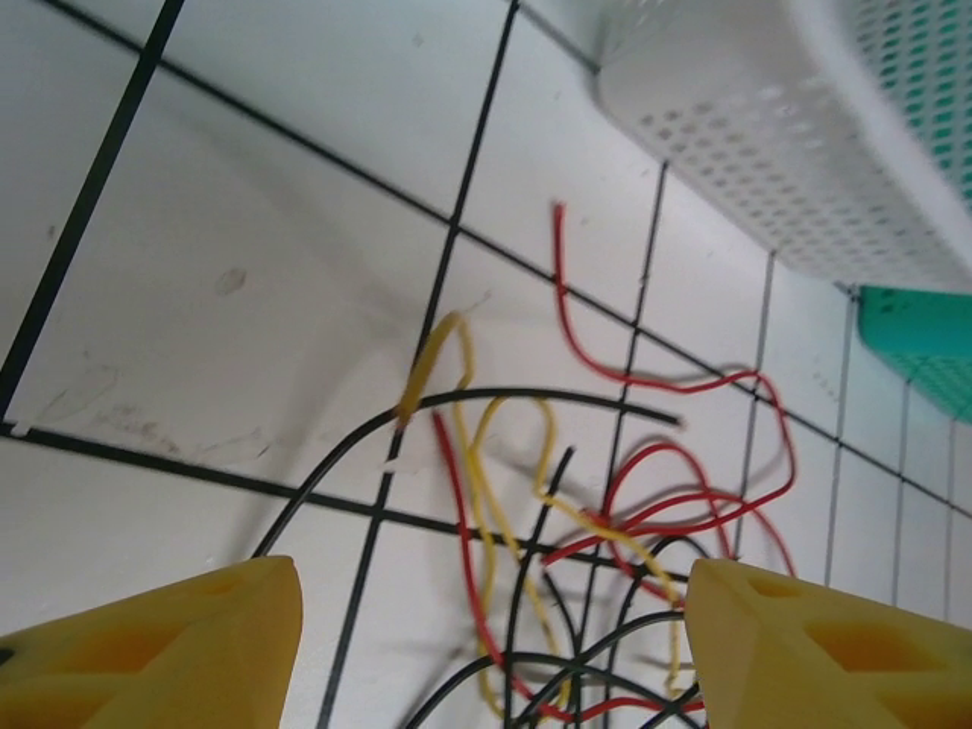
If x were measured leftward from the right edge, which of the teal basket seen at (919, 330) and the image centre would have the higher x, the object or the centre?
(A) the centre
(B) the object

A

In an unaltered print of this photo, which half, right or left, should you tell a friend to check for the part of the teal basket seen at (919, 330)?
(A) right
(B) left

A

